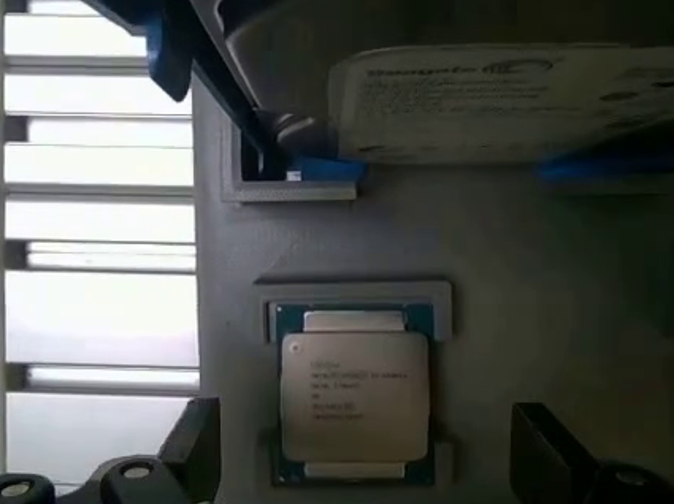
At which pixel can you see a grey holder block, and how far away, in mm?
[443, 308], 182 mm

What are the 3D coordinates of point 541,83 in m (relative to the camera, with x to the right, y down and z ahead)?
(0.027, -0.023, 0.083)

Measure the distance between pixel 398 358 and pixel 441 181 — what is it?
0.178 ft

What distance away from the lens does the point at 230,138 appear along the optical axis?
0.486 ft

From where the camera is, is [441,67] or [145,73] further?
[145,73]

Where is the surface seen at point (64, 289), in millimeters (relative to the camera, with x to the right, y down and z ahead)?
(-88, 12, 198)

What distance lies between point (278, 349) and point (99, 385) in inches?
2.55

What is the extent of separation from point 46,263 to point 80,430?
0.055 metres

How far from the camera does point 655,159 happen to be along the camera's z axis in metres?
0.160

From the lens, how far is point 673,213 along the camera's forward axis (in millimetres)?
190

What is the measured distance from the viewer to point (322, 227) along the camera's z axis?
18.9cm

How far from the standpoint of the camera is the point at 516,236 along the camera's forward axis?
0.623ft

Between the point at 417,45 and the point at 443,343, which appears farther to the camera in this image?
the point at 443,343

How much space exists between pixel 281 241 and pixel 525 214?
74mm

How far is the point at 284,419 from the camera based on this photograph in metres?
0.181

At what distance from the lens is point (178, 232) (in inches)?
7.71

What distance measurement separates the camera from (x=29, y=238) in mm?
197

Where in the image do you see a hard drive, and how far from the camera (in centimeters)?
[522,87], 8.6 centimeters

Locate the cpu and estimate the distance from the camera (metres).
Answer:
(354, 393), 0.179 metres
